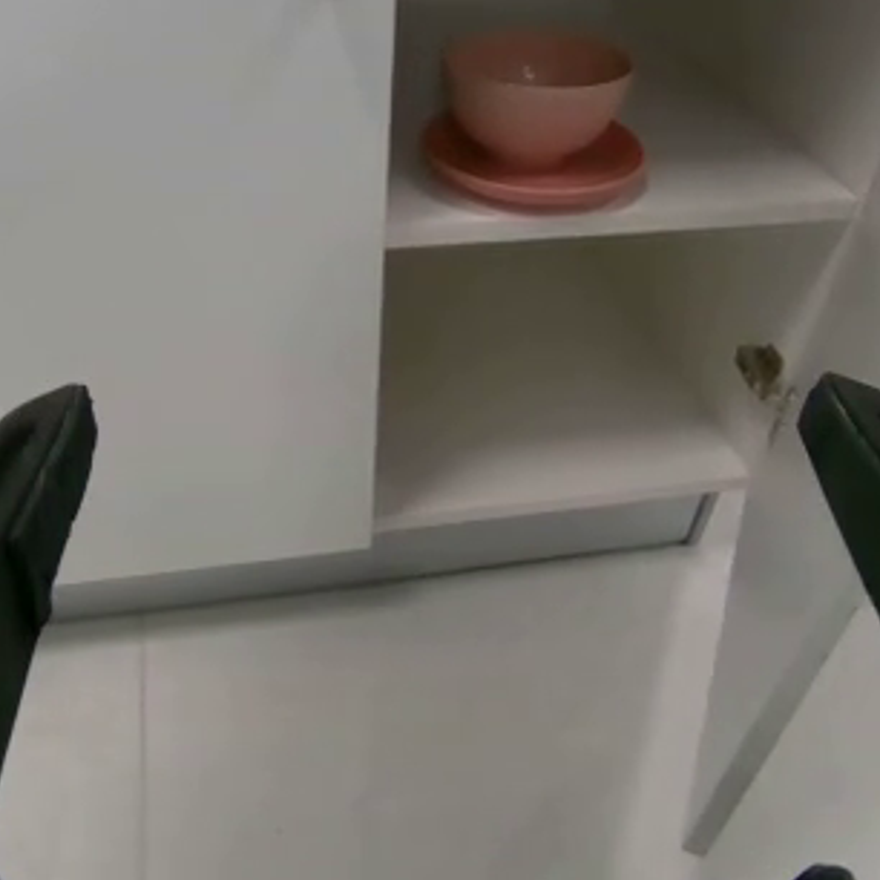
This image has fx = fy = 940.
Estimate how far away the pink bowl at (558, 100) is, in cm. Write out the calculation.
Actual size ≈ 12.4 cm
Edge pixels: (452, 100), (622, 100)
Size in the image = 622 - 452 = 170 px
Depth = focal length × actual size / size in the image = 940 × 12.4 / 170 = 68.6 cm
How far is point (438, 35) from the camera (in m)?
0.972
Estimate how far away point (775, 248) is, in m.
0.819
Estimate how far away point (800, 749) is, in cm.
82.9
